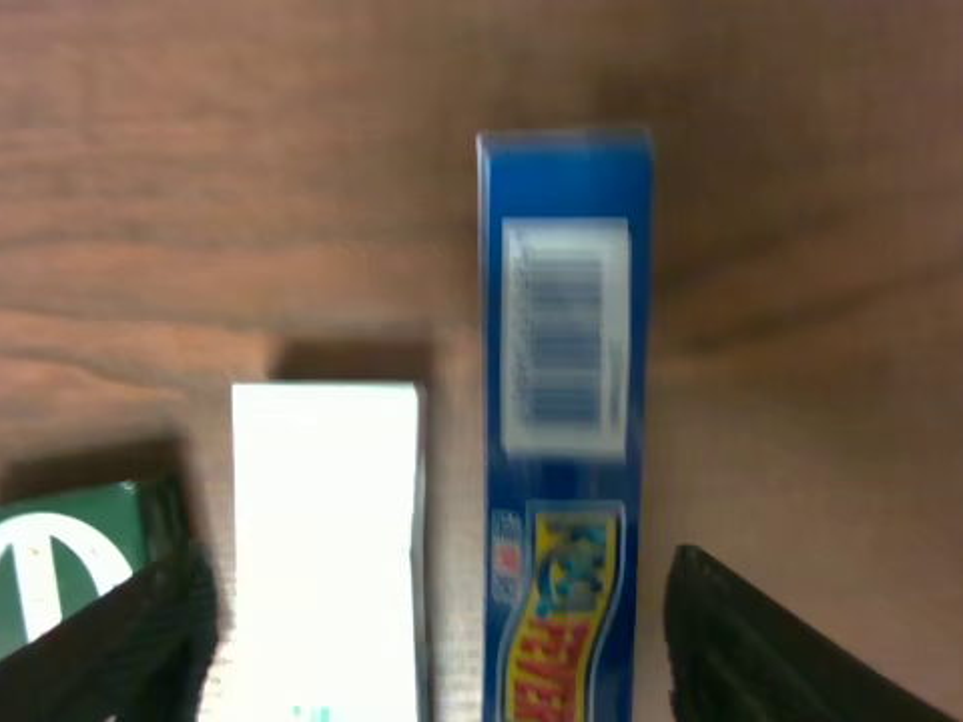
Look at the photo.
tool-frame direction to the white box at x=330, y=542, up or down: down
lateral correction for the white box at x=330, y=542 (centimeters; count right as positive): -3
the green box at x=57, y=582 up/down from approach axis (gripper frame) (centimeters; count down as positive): 6
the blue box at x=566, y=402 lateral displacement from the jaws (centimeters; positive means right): 2
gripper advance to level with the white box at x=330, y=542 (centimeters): 7
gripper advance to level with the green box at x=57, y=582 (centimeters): 7
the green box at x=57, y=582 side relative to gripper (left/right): left
